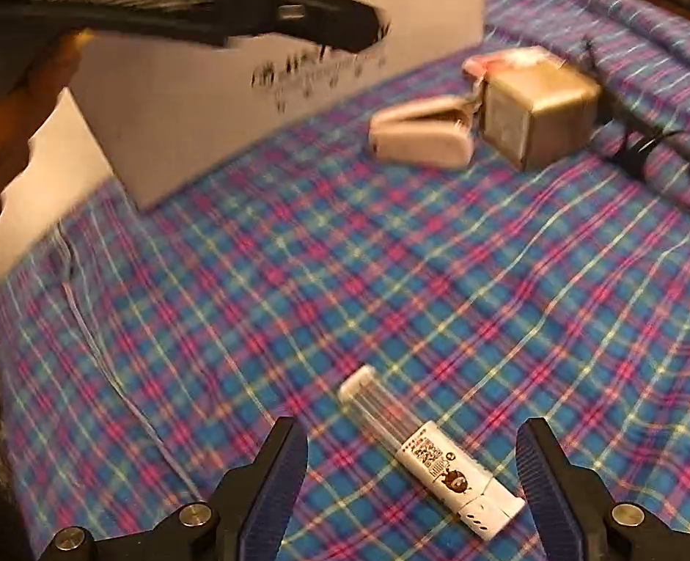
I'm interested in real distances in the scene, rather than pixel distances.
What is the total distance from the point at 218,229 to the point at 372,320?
10.7cm

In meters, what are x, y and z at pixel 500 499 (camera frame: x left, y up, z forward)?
(-0.051, -0.074, 0.134)

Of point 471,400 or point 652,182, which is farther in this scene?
point 652,182

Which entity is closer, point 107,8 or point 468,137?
point 107,8

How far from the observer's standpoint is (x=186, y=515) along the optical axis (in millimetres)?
73

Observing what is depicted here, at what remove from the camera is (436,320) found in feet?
0.619

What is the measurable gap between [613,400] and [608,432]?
14 mm

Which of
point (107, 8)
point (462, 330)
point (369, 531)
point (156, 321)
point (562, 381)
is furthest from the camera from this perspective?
point (156, 321)

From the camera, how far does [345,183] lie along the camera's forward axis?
0.248 meters

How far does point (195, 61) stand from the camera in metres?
0.223

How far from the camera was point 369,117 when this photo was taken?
0.286 m

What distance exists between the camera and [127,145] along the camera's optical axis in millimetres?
234

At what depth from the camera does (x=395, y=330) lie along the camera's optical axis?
0.190 metres

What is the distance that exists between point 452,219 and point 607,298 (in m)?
0.086

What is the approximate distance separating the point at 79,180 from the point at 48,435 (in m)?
0.217

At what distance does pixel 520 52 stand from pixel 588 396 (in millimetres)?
268

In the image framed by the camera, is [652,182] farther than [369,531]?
Yes

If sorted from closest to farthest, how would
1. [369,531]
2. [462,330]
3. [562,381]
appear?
[369,531], [562,381], [462,330]

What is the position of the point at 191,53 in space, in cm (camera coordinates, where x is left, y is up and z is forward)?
(8.9, 12.5, 21.8)

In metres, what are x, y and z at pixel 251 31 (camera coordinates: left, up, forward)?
(0.024, 0.059, 0.094)

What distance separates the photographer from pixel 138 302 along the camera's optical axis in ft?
0.730

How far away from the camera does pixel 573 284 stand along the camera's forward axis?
7.33 inches

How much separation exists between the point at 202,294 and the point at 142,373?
0.162ft
